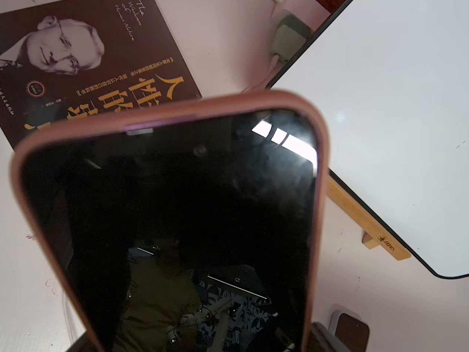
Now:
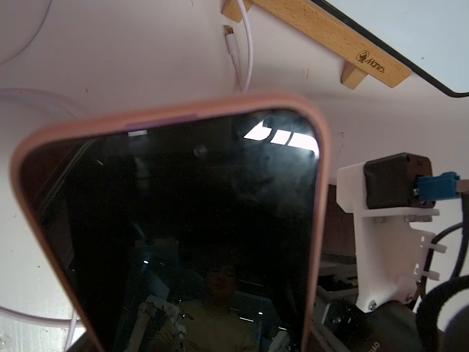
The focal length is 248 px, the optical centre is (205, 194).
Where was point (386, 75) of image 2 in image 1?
[394, 252]
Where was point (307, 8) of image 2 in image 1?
[355, 206]
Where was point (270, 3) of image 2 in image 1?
[334, 197]
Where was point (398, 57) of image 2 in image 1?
[403, 243]
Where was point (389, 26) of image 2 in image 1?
[399, 225]
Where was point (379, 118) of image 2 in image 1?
[385, 273]
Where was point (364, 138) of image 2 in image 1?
[373, 285]
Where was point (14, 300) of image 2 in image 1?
hidden
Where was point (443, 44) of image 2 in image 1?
[431, 245]
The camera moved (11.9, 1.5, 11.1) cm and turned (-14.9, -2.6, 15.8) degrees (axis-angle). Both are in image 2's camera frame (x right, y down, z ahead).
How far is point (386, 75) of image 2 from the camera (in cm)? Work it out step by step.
In image 1: (394, 252)
Lens distortion: small, but non-square pixels can throw off triangulation
Estimated depth ≈ 24.3 cm
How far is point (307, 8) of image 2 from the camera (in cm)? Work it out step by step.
In image 1: (355, 206)
Lens distortion: small, but non-square pixels can throw off triangulation
Estimated depth ≈ 20.1 cm
